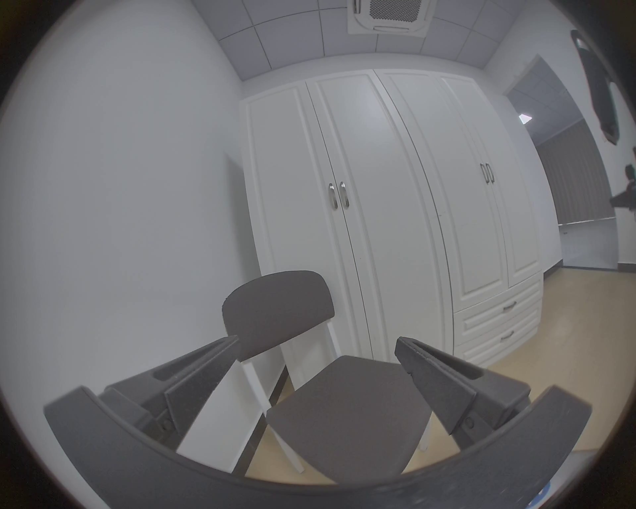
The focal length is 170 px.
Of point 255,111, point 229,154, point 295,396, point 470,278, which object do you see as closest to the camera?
point 295,396

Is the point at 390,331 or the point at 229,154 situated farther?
the point at 229,154

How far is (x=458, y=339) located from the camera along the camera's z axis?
61.7 cm

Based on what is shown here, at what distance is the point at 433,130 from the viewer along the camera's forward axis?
0.621m

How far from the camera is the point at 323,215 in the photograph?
2.248ft

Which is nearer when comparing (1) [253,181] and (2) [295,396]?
(2) [295,396]

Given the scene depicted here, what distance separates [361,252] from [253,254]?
73.6cm

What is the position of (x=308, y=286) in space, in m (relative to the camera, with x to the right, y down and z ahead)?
(-0.030, 0.111, 0.582)

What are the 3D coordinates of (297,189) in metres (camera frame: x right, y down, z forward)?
(-0.086, -0.273, 0.697)

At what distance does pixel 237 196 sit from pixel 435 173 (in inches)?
44.69

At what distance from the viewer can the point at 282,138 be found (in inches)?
27.74

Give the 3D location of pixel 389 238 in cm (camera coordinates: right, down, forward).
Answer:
(28.9, -6.6, 65.7)

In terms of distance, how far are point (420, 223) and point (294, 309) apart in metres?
0.597

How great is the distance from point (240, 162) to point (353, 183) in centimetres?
97.2

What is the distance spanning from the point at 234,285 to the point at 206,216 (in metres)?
0.368

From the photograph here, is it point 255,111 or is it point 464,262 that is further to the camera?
point 255,111

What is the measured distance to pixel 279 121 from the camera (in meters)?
0.707

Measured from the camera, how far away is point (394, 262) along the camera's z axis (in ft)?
2.149

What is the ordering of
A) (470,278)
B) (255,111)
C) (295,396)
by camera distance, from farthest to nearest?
1. (255,111)
2. (470,278)
3. (295,396)

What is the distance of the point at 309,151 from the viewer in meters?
0.690

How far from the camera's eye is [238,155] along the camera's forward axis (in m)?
1.142

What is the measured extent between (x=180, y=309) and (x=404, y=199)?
0.947m

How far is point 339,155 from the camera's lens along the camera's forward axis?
676 mm
